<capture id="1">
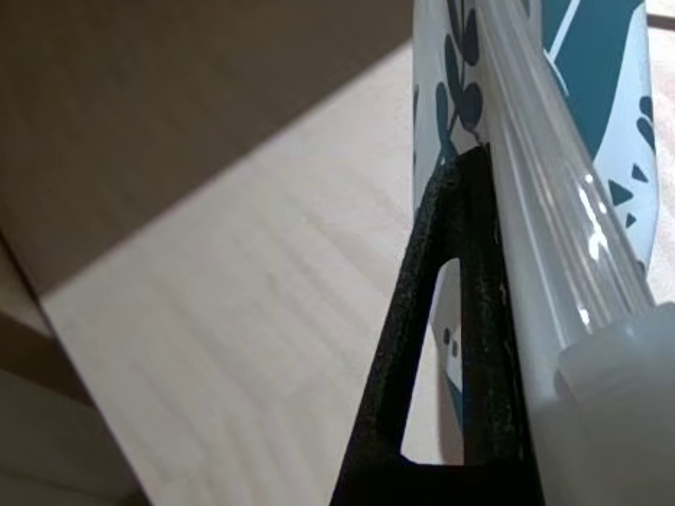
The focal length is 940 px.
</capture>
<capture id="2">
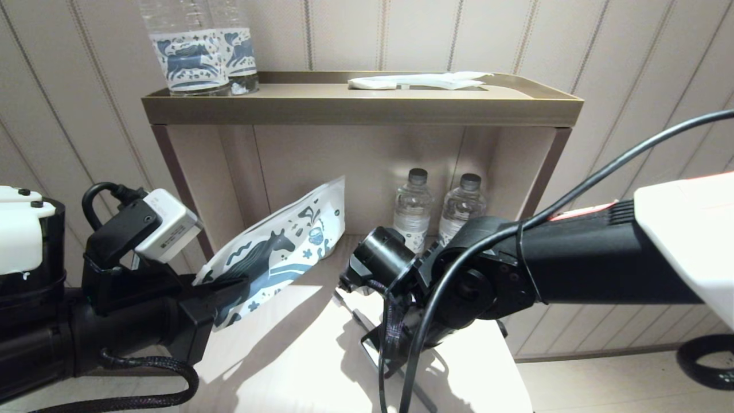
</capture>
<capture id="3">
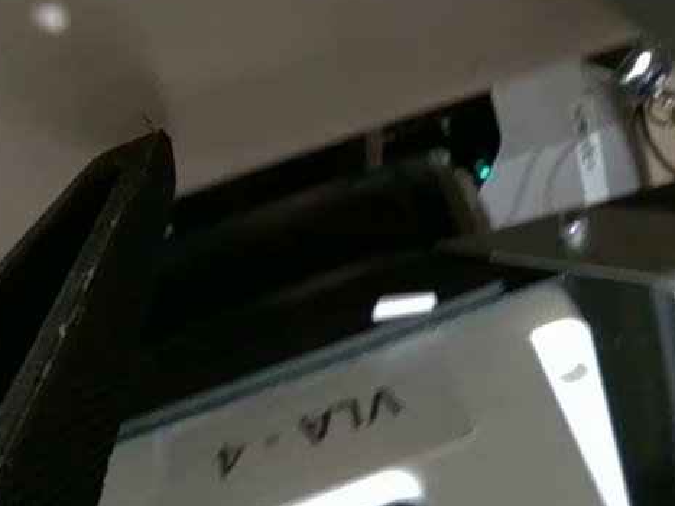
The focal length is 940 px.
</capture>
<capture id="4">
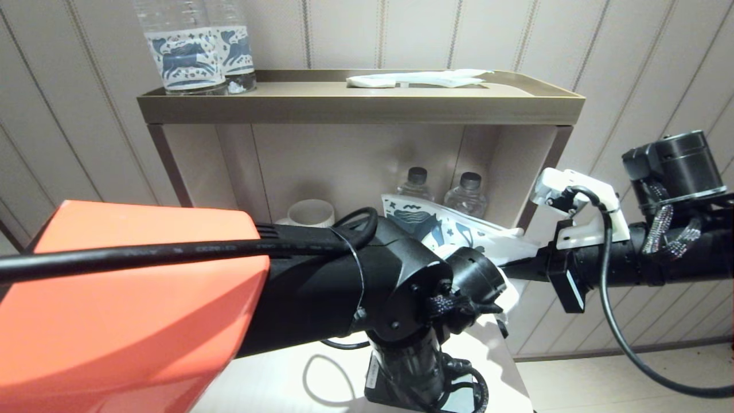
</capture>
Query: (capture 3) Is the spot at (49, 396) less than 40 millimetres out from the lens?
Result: No
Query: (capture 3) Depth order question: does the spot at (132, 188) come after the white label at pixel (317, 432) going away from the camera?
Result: No
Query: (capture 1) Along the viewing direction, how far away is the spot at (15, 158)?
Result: The camera sees the spot at (15, 158) at a depth of 350 millimetres.
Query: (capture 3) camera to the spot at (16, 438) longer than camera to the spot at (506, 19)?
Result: No
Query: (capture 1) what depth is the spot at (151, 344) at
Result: The spot at (151, 344) is at a depth of 314 millimetres.
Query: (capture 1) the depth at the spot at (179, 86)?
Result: The estimated depth of the spot at (179, 86) from the camera is 345 millimetres.
